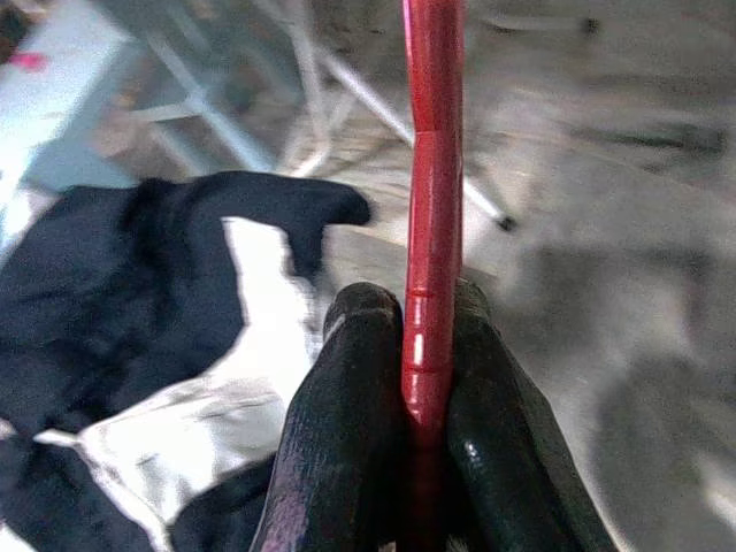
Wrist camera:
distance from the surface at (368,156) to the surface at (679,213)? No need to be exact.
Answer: 650 millimetres
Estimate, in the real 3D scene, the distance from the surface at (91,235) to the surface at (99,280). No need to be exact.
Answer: 32 millimetres
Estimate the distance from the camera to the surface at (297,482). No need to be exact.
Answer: 53 millimetres
